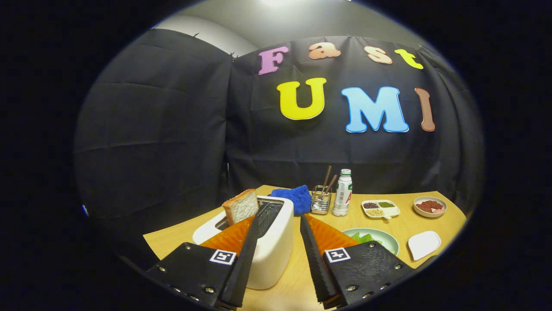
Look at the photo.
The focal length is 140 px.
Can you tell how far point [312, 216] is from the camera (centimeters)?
50.1
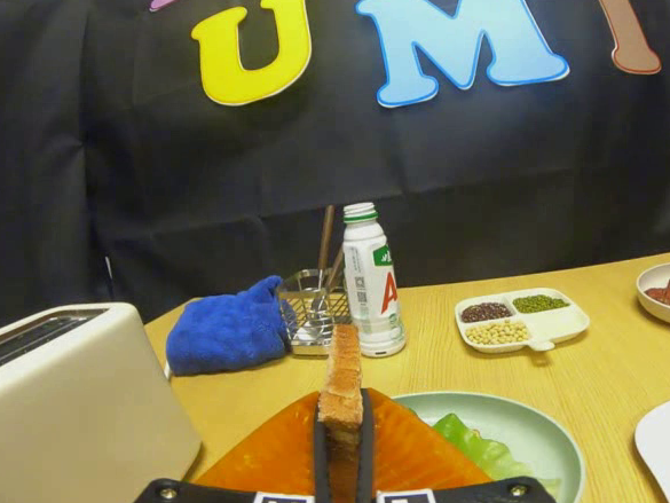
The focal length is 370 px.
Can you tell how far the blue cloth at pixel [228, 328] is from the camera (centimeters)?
46.2
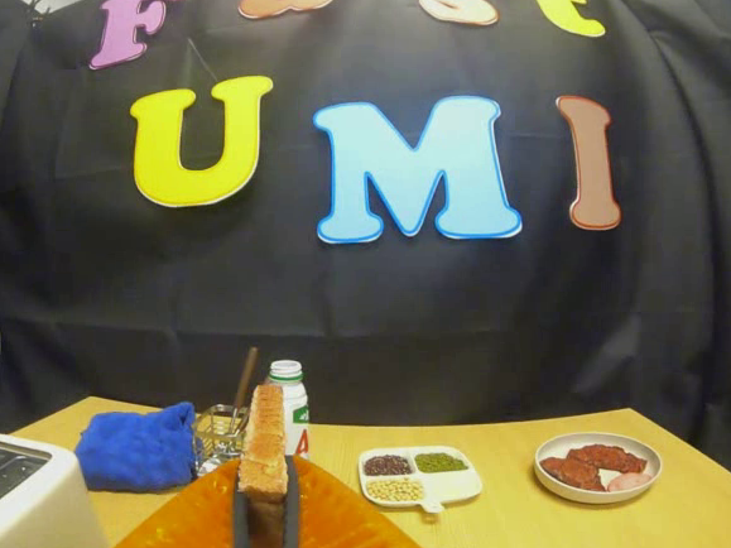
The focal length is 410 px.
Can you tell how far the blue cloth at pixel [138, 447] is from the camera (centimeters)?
43.4
